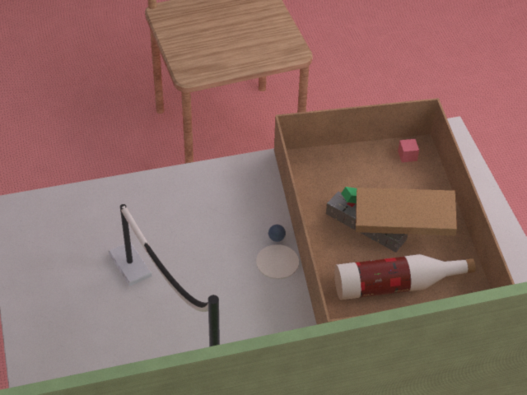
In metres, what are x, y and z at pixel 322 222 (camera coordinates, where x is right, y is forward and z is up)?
(0.135, 2.417, -0.058)

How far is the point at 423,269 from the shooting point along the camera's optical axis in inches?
88.25

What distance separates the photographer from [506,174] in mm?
3534

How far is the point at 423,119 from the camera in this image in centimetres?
257.4

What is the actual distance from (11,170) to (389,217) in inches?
64.68

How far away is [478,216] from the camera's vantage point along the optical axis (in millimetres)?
2329

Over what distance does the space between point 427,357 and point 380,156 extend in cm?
98.0

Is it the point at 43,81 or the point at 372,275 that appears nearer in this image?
the point at 372,275

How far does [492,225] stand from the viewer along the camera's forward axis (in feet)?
7.954

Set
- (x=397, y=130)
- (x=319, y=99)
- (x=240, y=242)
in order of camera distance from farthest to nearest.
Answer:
(x=319, y=99)
(x=397, y=130)
(x=240, y=242)

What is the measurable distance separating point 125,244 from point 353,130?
65.2cm

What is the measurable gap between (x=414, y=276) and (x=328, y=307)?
0.196 meters

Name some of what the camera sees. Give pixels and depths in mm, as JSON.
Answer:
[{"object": "ball", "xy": [277, 233], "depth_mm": 2351}, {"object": "coaster", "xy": [277, 262], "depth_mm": 2336}]

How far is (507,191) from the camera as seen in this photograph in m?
3.484

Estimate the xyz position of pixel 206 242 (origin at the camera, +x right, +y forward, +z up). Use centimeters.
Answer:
(-12.9, 237.5, -10.1)

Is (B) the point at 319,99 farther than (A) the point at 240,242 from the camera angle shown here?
Yes

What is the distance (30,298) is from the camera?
2.262 meters

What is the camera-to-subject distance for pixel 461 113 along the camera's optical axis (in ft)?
12.241
